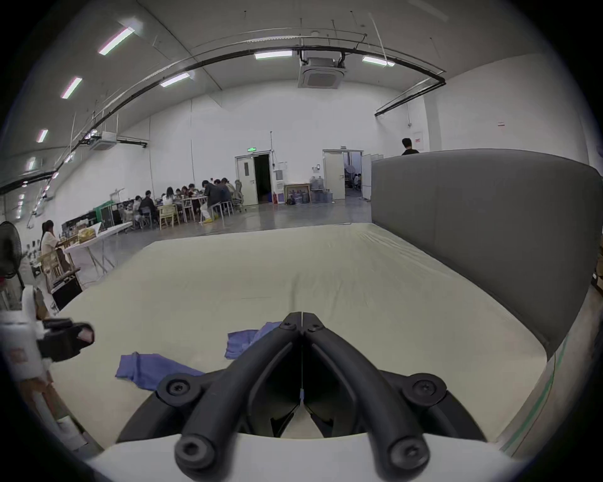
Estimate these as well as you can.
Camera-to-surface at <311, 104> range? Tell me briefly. The surface at <311, 104> is at a depth of 5.933 m.
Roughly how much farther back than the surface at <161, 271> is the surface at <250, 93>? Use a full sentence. The offset in depth of the surface at <250, 93> relative to the surface at <161, 271> is 4.785 m.
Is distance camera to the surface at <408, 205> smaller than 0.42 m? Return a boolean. false
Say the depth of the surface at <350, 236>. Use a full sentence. The range from the camera to the surface at <350, 236> is 1.102 m.
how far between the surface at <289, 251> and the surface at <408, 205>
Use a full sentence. From the surface at <289, 251> to the surface at <408, 205> it is 0.721 m.
